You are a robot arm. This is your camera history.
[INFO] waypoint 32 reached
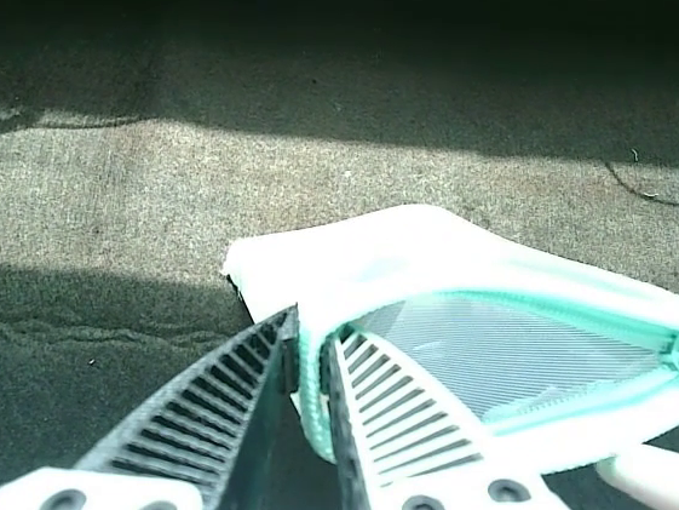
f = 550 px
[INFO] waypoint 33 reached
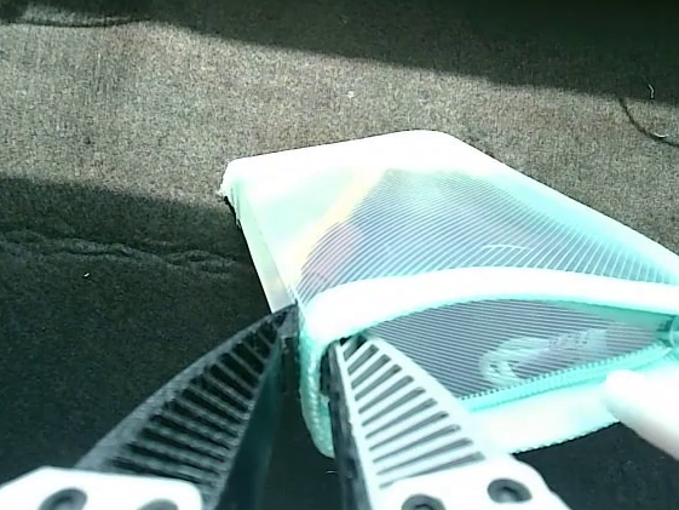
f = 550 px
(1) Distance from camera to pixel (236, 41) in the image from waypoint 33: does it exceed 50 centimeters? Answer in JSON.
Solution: {"answer": false}
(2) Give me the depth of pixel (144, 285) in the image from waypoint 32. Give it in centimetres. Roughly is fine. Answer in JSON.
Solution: {"answer_cm": 24}
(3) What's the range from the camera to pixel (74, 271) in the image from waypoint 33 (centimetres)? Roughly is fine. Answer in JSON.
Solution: {"answer_cm": 27}
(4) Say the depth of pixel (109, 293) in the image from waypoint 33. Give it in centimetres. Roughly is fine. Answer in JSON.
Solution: {"answer_cm": 27}
